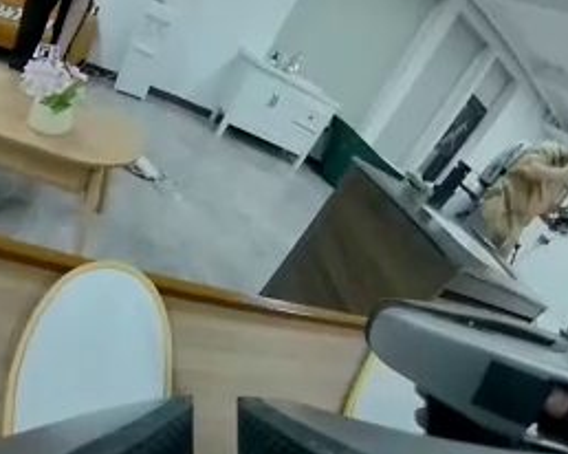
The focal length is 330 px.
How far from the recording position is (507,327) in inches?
6.47

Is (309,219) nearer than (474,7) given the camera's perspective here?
Yes

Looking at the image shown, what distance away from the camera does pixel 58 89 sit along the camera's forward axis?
0.688m

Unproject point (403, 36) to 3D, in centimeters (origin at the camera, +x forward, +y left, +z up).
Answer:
(351.1, -140.7, 212.2)

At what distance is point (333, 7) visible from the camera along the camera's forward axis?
121.31 inches

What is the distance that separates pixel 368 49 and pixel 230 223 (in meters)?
2.812

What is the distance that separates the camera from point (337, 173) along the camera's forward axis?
3614 mm

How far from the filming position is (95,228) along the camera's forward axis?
1208mm

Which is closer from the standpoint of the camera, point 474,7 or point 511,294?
point 511,294

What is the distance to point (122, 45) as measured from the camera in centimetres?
260.3

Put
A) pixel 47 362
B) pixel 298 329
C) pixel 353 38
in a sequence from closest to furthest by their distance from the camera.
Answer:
pixel 47 362 → pixel 298 329 → pixel 353 38

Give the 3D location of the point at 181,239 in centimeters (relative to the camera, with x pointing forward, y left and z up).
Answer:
(148.9, 47.0, -5.5)

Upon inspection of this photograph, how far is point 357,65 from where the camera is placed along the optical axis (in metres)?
3.543

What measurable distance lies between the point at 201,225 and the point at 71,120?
936 mm

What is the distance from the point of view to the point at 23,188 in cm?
111.3

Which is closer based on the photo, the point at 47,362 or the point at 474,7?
the point at 47,362

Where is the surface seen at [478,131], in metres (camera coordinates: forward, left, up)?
(4.737, -2.924, 1.411)

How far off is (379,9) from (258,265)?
3.166 m

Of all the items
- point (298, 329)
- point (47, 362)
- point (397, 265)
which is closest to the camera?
point (47, 362)

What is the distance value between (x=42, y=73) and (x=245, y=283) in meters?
1.155

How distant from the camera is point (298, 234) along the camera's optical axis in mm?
2237

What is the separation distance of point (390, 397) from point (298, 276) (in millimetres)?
757

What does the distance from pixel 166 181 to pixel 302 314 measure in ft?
5.405
